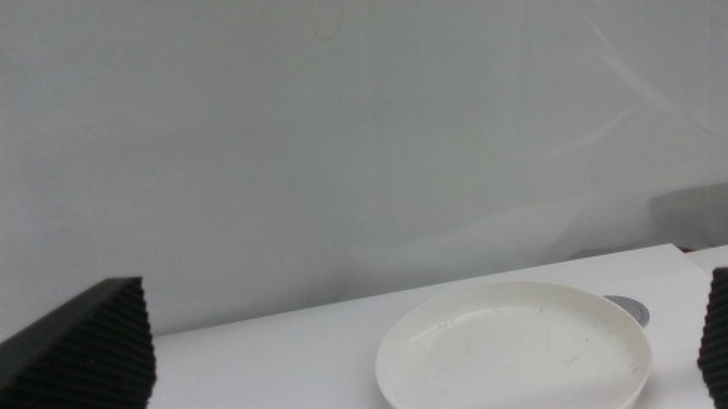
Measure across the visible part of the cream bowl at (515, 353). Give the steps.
Physical size ≈ 19.0 cm
Edges: (380, 345), (650, 345)
Size in pixels = 650 - 380 = 270 px
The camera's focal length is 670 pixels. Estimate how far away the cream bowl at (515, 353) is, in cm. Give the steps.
Distance = focal length × physical size / size in pixels = 670 × 19.0 / 270 = 47.1 cm
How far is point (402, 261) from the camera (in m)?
0.639
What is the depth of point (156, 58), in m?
0.549
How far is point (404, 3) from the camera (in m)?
0.575
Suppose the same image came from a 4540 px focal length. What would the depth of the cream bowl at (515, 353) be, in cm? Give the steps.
Distance = focal length × physical size / size in pixels = 4540 × 19.0 / 270 = 319.5 cm
